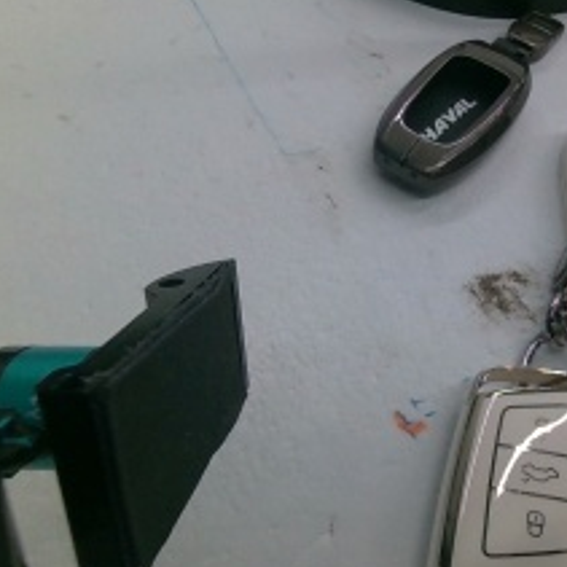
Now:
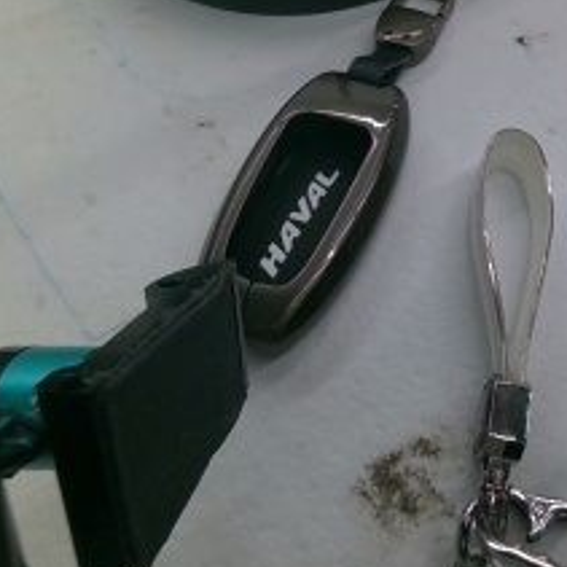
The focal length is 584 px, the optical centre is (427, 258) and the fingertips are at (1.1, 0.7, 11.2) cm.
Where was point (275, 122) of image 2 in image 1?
[438, 58]
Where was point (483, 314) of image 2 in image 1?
[566, 214]
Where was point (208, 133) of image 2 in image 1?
[377, 61]
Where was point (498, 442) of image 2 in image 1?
out of view
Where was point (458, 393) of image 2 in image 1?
[543, 254]
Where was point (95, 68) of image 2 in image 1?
[298, 1]
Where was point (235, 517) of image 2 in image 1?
[380, 280]
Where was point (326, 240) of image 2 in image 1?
[471, 131]
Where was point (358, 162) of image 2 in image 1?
[494, 96]
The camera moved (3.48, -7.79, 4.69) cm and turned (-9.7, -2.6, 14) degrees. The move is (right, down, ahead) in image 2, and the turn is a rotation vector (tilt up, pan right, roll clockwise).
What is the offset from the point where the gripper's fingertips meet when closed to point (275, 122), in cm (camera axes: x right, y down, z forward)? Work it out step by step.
In image 1: (438, 58)
Lens distortion: small
Without the rotation = (438, 58) rotated by (9.7, 2.6, -14) degrees = (401, -59)
Disparity in y = -59 - 122 = -181 px
Pixels from centre = -59 - 258 = -317 px
Depth = (focal length · move down - pixels from centre · move ahead) / disparity = (584 · (-7.79) - (-317) · 4.69) / (-181) = (-4549.36 - (-1486.73)) / (-181) = -3062.63 / (-181) = 16.9 cm
Right of the camera = (x - centre x) · depth / focal length = (275 - 427) · 16.9 / 584 = -4.4 cm
Down from the camera = (y - centre y) · depth / focal length = (122 - 258) · 16.9 / 584 = -3.9 cm
From the fingertips = (right, down, depth) - fingertips = (-4.4, -3.9, 16.9) - (1.1, 0.7, 11.2) = (-5.5, -4.6, 5.7) cm
If I closed now, would that point be between the fingertips? no
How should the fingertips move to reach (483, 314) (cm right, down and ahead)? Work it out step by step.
In image 1: (566, 214)
Lens distortion: small
Without the rotation = (566, 214) rotated by (9.7, 2.6, -14) degrees = (571, 75)
Disparity in y = 75 - 314 = -239 px
Pixels from centre = 75 - 258 = -183 px
Depth = (focal length · move down - pixels from centre · move ahead) / disparity = (584 · (-7.79) - (-183) · 4.69) / (-239) = (-4549.36 - (-858.27)) / (-239) = -3691.09 / (-239) = 15.4 cm
Right of the camera = (x - centre x) · depth / focal length = (483 - 427) · 15.4 / 584 = 1.5 cm
Down from the camera = (y - centre y) · depth / focal length = (314 - 258) · 15.4 / 584 = 1.5 cm
From the fingertips = (right, down, depth) - fingertips = (1.5, 1.5, 15.4) - (1.1, 0.7, 11.2) = (0.4, 0.8, 4.2) cm
If I closed now, would that point be between the fingertips? no
